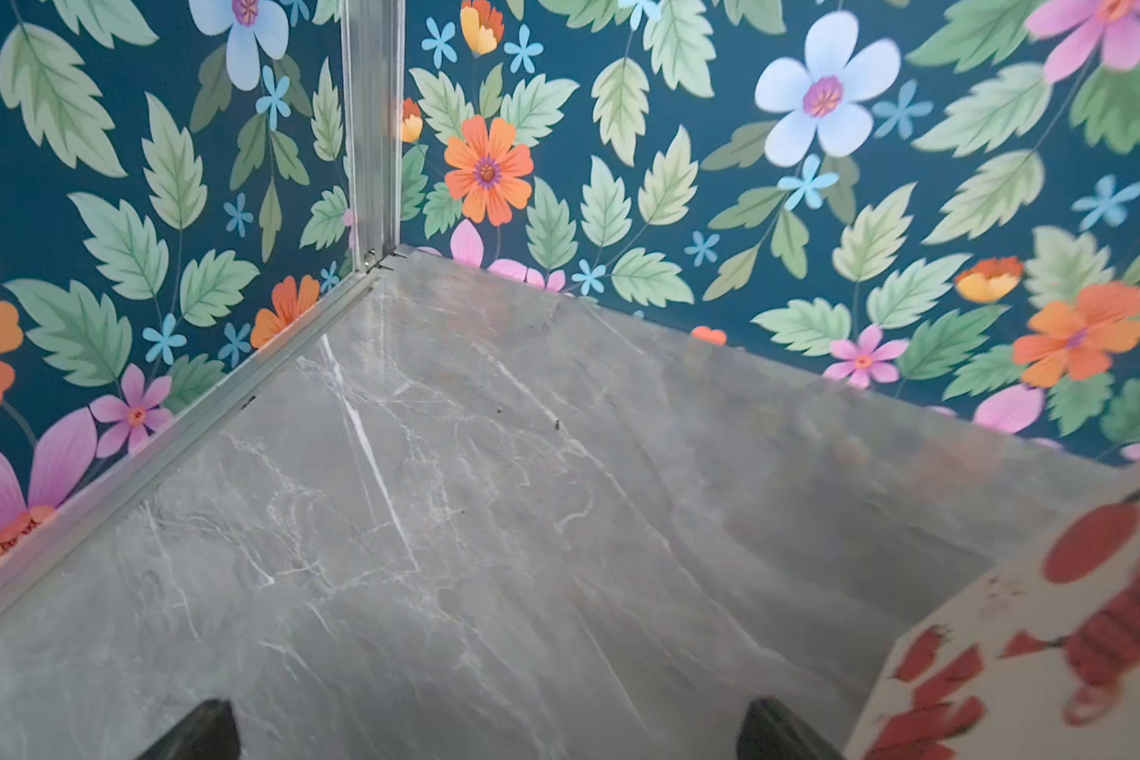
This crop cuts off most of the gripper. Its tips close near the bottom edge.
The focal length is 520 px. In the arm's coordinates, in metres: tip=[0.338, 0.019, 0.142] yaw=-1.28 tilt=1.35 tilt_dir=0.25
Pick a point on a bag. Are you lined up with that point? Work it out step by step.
Bag: pixel (1106, 647)
Where the gripper would land if lowered straight down: below the picture
Gap right in the picture ≈ 0.174 m
Gap up in the picture ≈ 0.034 m
Picture right, in the arm's axes = (cos(yaw), sin(yaw)) = (cos(-1.28), sin(-1.28)) = (0.287, -0.958)
Picture up, in the arm's axes = (-sin(yaw), cos(yaw)) = (0.958, 0.287)
Move = gap right × picture right + gap up × picture up = 0.174 × (0.287, -0.958) + 0.034 × (0.958, 0.287) = (0.083, -0.157) m
New position = tip + move = (0.338, 0.019) + (0.083, -0.157) = (0.421, -0.138) m
Distance to move = √(0.083² + (-0.157)²) = 0.178 m
Lined up (within 0.02 m)? 0.178 ≥ 0.02, so no
